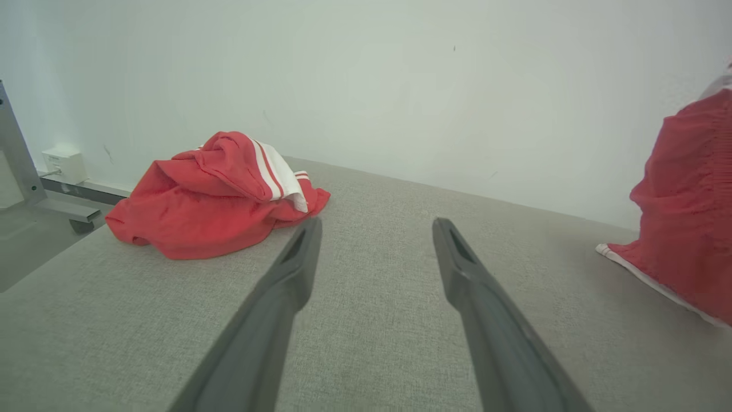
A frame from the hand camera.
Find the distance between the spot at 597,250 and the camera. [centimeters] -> It's roughly 37.7 centimeters from the lens.
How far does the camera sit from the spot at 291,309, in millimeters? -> Roughly 78 millimeters from the viewpoint.
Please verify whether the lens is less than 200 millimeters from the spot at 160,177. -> nope
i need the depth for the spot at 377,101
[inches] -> It's 24.8 inches away.
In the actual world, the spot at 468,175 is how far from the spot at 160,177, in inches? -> Around 24.5 inches.
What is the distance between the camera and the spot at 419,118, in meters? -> 0.636 meters, roughly.
